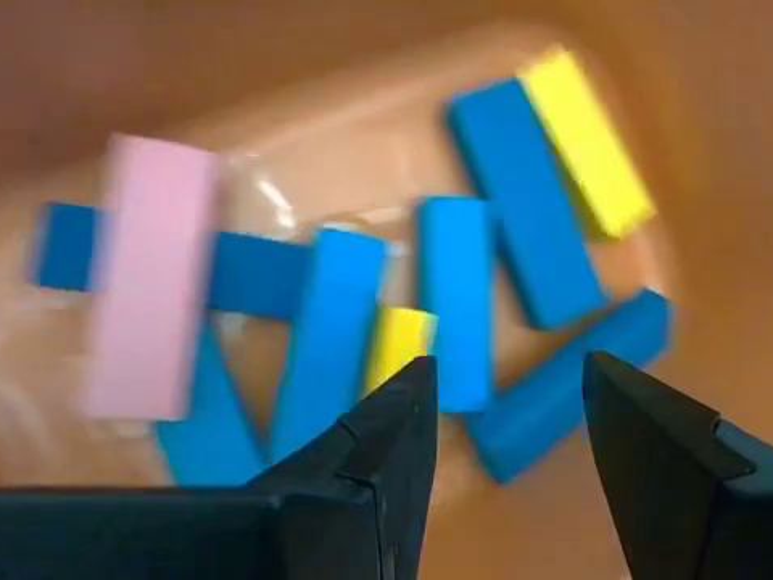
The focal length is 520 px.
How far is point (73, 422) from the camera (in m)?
0.157
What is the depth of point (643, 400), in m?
0.081
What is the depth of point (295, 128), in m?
0.175
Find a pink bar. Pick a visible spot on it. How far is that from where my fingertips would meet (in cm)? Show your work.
Where the fingertips would meet: pixel (505, 386), depth ≈ 11.0 cm
Pink bar: pixel (148, 274), depth ≈ 13.8 cm
Ahead = object depth − fingertip depth = 13.8 − 11.0 = 2.8 cm
Right of the fingertips ≈ -9.2 cm
Down from the fingertips ≈ -2.4 cm
Straight-line distance = √(ahead² + right² + down²) = √(2.8² + (-9.2)² + (-2.4)²) = 9.9 cm
